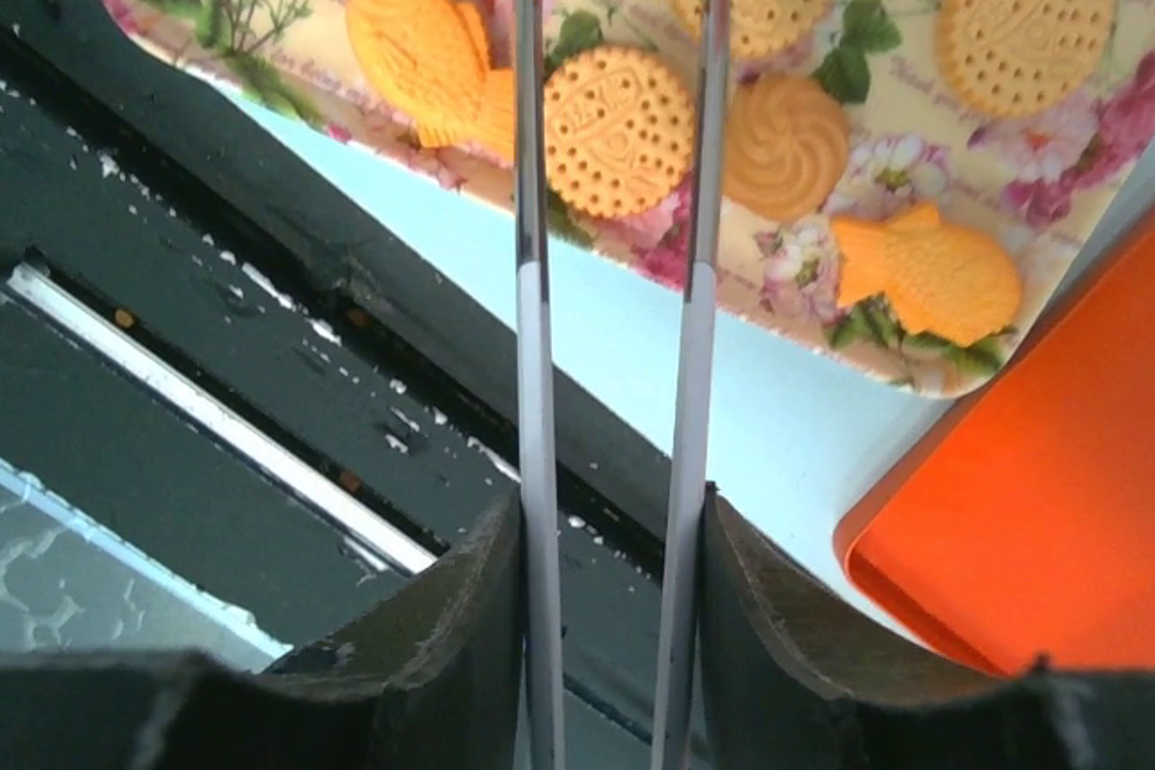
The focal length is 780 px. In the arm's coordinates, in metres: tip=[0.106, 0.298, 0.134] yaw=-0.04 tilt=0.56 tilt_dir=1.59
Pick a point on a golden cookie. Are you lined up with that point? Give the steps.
Golden cookie: pixel (618, 106)
Spot straight below the gripper: (629, 353)
Gap right in the image ~ -0.004 m
Gap up in the image ~ 0.079 m
Image right, in the arm's axes = (cos(yaw), sin(yaw)) = (cos(-0.04), sin(-0.04)) = (0.999, -0.040)
Image up, in the arm's axes = (-sin(yaw), cos(yaw)) = (0.040, 0.999)
Move = gap right * image right + gap up * image up = -0.004 * (0.999, -0.040) + 0.079 * (0.040, 0.999) = (-0.001, 0.079) m
Target = tip + move = (0.106, 0.298) + (-0.001, 0.079) = (0.105, 0.377) m
Length of the move = sqrt((-0.001)**2 + 0.079**2) = 0.079 m
Lined up (within 0.02 m)? 0.079 >= 0.02, so no
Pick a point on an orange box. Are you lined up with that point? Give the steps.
Orange box: pixel (1120, 521)
Spot straight below the gripper: (629, 353)
Gap right in the image ~ 0.184 m
Gap up in the image ~ -0.063 m
Image right, in the arm's axes = (cos(yaw), sin(yaw)) = (cos(-0.04), sin(-0.04)) = (0.999, -0.040)
Image up, in the arm's axes = (-sin(yaw), cos(yaw)) = (0.040, 0.999)
Move = gap right * image right + gap up * image up = 0.184 * (0.999, -0.040) + (-0.063) * (0.040, 0.999) = (0.181, -0.070) m
Target = tip + move = (0.106, 0.298) + (0.181, -0.070) = (0.287, 0.228) m
Length of the move = sqrt(0.181**2 + (-0.070)**2) = 0.194 m
Lined up (within 0.02 m)? 0.194 >= 0.02, so no
